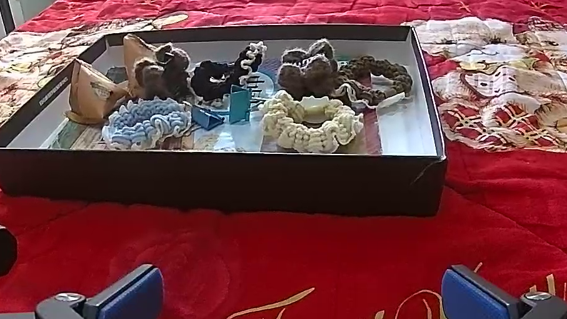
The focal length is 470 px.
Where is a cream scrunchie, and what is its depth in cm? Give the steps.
Location: (284, 116)
Endpoints: (263, 116), (358, 132)
Span in the image = √((358 - 263)² + (132 - 116)²) = 96 px
True span ≈ 6.5 cm
Depth = focal length · true span / span in the image = 470 · 6.5 / 96 = 31.8 cm
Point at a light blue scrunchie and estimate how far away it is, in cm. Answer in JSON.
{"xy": [138, 125], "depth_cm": 31.8}
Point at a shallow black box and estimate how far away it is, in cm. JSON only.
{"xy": [229, 181], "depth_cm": 26.8}
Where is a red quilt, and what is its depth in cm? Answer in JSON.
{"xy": [277, 303], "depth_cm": 22.3}
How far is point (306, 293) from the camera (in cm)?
22.7
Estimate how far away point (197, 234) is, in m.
0.263
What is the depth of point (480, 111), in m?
0.367
